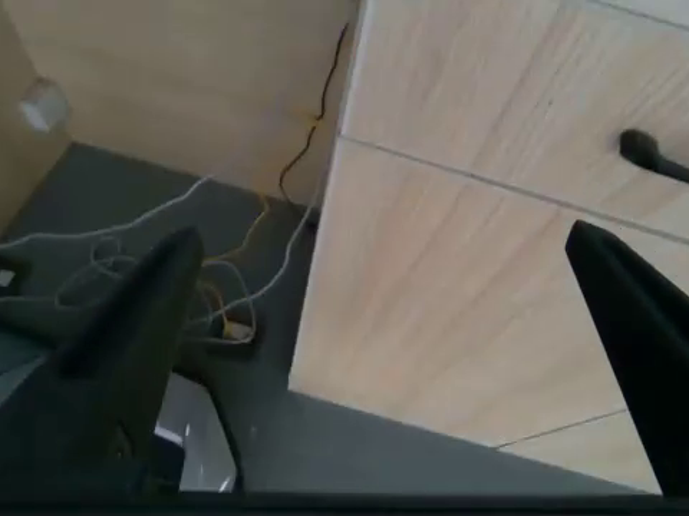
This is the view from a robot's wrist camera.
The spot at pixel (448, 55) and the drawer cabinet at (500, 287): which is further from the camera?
the drawer cabinet at (500, 287)
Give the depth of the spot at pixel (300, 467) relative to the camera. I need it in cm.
94.5 cm
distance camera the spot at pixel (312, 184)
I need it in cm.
110.7 cm
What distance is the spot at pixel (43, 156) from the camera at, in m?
1.119 m
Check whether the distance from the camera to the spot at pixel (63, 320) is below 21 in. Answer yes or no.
no
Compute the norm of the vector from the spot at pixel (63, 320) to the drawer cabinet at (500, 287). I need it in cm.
95.5 cm
